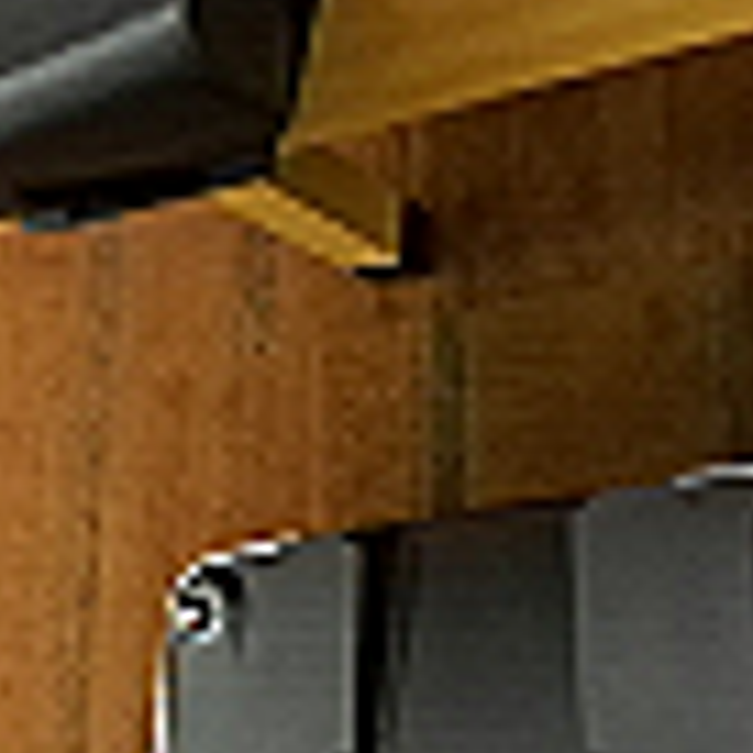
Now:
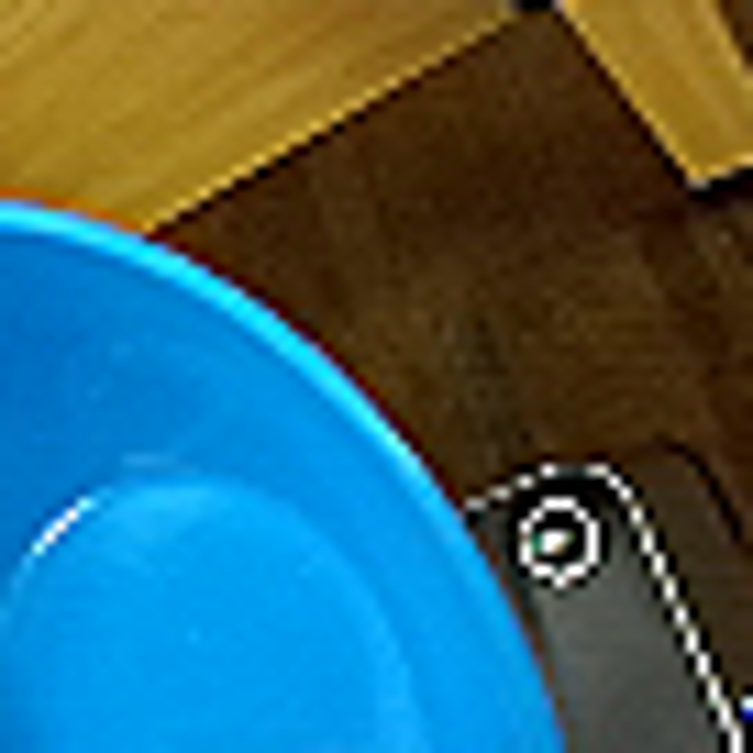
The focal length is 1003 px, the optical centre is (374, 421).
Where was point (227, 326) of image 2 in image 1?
moved
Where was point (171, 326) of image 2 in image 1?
moved
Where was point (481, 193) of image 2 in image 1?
out of view
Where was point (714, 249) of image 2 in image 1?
out of view
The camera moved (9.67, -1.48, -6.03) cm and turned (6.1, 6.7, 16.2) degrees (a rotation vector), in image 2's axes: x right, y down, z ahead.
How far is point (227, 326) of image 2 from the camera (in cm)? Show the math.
Match in image 1: it moved, so can't triangulate
Estimated depth ~ 12.5 cm
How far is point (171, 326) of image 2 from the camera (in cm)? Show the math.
Match in image 1: it moved, so can't triangulate
Estimated depth ~ 13.2 cm
